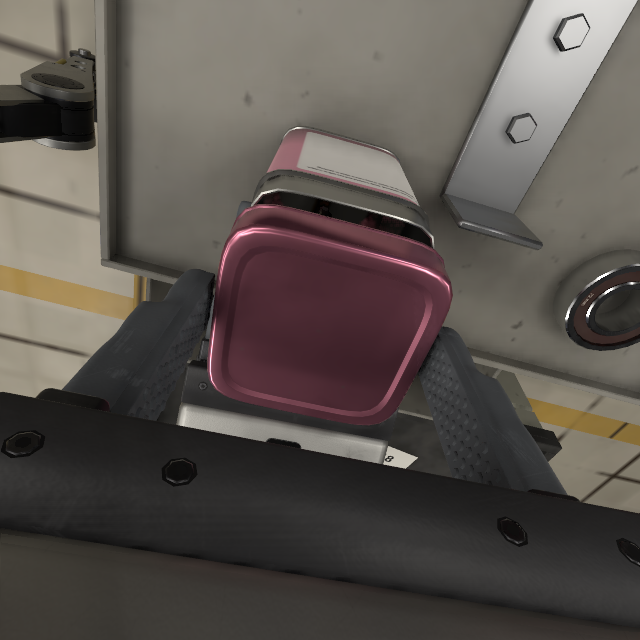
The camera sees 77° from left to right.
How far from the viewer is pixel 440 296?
129 millimetres

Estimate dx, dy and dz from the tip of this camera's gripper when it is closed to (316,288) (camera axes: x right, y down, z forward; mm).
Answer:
(-2, -11, -23)

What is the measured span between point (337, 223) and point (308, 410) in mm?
74

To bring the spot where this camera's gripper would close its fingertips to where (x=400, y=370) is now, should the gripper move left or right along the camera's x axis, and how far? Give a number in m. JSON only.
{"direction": "right", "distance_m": 0.029}

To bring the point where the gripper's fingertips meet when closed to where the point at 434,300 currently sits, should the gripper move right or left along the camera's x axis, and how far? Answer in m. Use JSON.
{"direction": "right", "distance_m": 0.036}

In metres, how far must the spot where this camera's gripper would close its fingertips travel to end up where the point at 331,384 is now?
0.024

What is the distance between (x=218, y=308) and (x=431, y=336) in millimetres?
73

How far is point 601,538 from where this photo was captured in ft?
0.213

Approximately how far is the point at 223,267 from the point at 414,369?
0.249 feet

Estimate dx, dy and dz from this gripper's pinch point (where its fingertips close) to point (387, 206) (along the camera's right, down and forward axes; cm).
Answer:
(2.5, -4.4, 0.2)

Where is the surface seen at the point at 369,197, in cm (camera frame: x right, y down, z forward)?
(1.9, -4.8, 15.8)

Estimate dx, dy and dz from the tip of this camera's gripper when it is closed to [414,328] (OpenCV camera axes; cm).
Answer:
(3.2, 0.2, -1.5)

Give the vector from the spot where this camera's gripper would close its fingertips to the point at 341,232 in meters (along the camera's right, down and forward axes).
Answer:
(0.006, -0.028, -0.026)

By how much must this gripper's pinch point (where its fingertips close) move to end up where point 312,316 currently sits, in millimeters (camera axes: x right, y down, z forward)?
(-3, -2, -16)

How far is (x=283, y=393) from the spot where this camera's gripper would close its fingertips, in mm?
32

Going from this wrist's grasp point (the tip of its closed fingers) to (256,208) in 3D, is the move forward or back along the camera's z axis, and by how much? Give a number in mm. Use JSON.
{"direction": "back", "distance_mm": 21}

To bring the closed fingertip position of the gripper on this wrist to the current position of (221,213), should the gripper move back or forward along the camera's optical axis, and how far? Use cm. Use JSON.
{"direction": "forward", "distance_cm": 11.5}

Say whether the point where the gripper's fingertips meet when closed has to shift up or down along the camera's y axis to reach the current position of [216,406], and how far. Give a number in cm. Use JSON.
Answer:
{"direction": "down", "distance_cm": 4.3}

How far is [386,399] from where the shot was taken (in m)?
0.157

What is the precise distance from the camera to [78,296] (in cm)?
144.0
